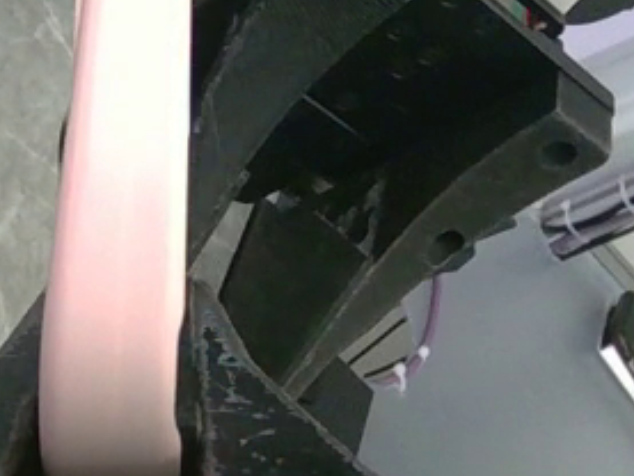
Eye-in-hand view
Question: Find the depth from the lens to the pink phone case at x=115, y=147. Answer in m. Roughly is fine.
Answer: 0.10 meters from the camera.

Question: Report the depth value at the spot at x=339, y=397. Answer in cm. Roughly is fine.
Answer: 62 centimeters, roughly.

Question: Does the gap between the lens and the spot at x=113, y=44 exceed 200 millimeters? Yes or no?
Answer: No

